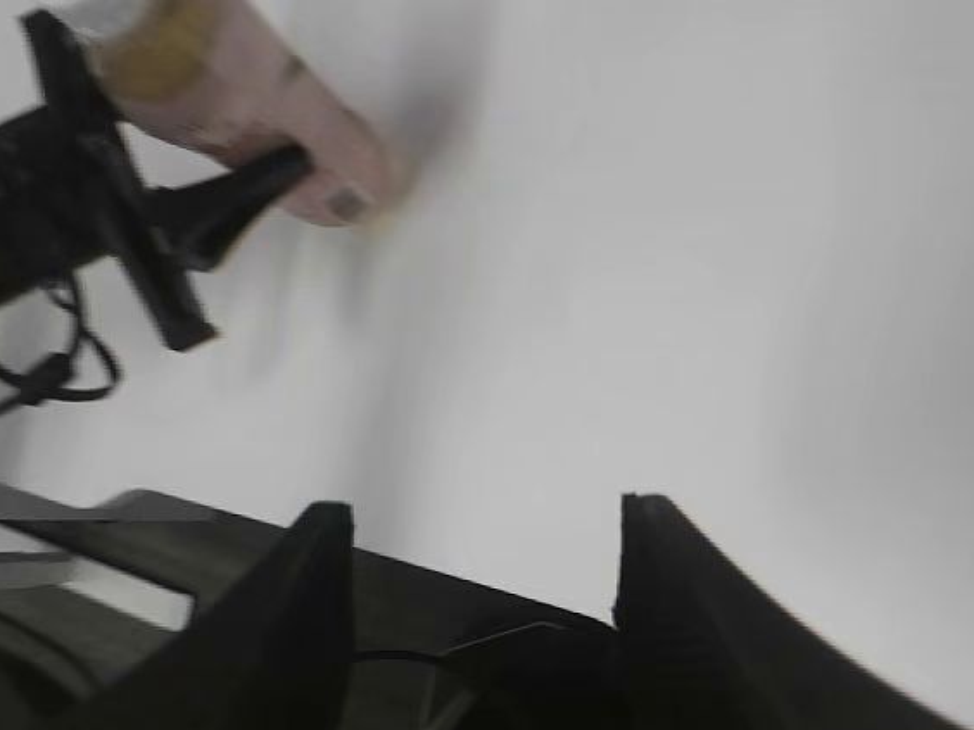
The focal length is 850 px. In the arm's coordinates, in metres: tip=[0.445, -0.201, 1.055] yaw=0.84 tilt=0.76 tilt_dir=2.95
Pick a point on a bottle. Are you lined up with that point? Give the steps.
Bottle: at (240, 95)
Spot straight below the gripper: (762, 557)
Error right in the image: about -0.173 m
Error up in the image: about 0.186 m
Image right, in the arm's axes = (cos(yaw), sin(yaw)) = (cos(0.84), sin(0.84)) = (0.667, 0.745)
Image up, in the arm's axes = (-sin(yaw), cos(yaw)) = (-0.745, 0.667)
Move = error right * image right + error up * image up = -0.173 * (0.667, 0.745) + 0.186 * (-0.745, 0.667) = (-0.254, -0.005) m
Goal = tip + move = (0.445, -0.201) + (-0.254, -0.005) = (0.191, -0.206) m
Distance to move = sqrt((-0.254)^2 + (-0.005)^2) = 0.254 m
Lined up (within 0.02 m)? 0.254 >= 0.02, so no
